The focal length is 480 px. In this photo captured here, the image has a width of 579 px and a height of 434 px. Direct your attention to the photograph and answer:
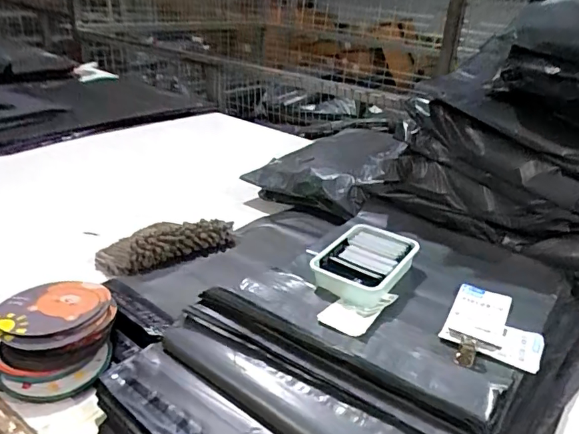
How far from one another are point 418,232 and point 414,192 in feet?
0.257

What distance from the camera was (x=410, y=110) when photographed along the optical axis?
2.873ft

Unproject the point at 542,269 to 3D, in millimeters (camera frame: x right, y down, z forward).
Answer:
(444, 93, 811)

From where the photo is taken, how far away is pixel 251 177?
3.767 feet

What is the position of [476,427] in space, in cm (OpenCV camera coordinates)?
(19.8, 22.3, 49.4)

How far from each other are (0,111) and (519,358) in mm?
1515

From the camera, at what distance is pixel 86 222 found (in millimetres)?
1293

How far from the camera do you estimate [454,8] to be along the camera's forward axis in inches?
50.55

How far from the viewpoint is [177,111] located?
5.611ft

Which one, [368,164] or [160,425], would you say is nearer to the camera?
[160,425]

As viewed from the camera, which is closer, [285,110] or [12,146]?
[12,146]

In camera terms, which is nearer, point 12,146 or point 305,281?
point 305,281

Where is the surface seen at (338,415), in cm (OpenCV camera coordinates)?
(5.4, 21.7, 52.2)

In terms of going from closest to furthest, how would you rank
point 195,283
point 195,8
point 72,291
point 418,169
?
point 72,291 < point 195,283 < point 418,169 < point 195,8

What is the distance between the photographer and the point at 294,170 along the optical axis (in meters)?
1.135

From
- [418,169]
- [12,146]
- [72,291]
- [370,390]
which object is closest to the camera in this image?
[370,390]

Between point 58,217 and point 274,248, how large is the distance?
65.0 cm

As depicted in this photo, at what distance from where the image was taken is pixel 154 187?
1442 millimetres

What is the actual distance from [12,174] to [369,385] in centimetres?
113.8

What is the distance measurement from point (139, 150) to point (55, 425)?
1.001m

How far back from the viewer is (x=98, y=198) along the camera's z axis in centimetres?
136.2

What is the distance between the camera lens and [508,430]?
21.42 inches

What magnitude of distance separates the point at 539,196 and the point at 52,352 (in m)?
0.771
